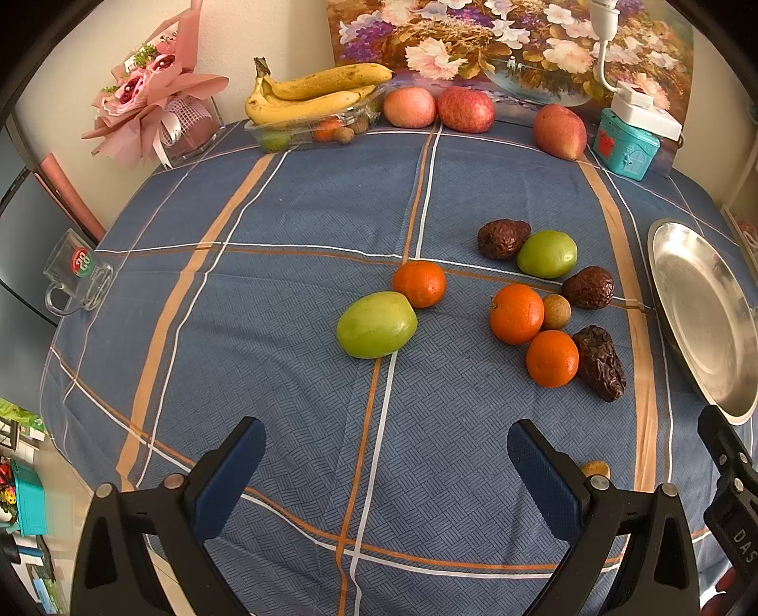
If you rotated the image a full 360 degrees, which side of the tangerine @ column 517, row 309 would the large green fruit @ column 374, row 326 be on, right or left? left
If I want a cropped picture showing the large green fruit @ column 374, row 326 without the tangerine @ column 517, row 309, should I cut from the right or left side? right
